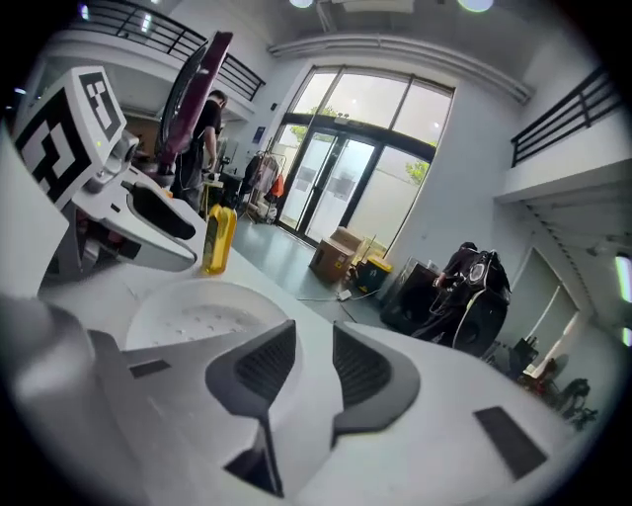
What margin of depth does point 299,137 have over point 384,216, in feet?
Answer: ~1.6 feet
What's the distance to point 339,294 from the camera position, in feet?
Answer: ~6.1 feet
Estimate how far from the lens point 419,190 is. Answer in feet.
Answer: ~6.9 feet
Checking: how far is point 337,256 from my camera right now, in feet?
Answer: ~6.8 feet
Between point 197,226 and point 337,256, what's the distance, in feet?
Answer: ~5.9 feet
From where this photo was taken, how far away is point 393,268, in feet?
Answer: ~7.4 feet
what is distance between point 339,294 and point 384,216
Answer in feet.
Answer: ~5.3 feet
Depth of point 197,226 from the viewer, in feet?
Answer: ~1.4 feet
